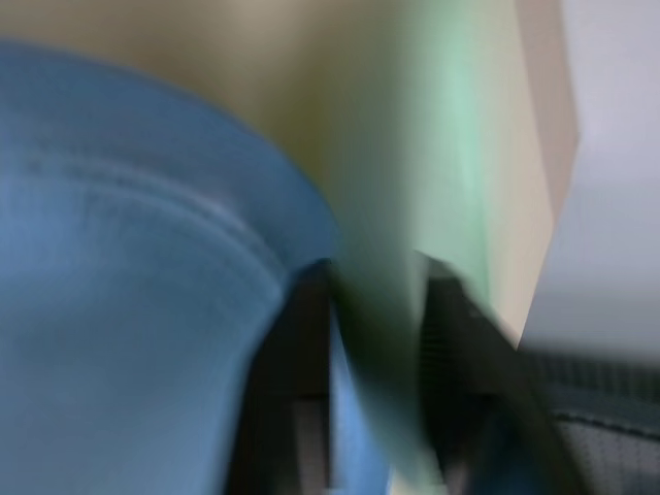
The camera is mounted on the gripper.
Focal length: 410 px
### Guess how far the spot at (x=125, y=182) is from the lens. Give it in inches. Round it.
4 in

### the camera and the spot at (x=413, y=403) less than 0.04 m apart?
no

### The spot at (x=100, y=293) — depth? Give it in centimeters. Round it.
10 cm

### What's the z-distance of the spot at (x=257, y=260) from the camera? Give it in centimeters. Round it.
12 cm

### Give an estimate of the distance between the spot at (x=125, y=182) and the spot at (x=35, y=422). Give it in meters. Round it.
0.06 m

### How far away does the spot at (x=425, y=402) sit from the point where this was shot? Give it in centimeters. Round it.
7 cm

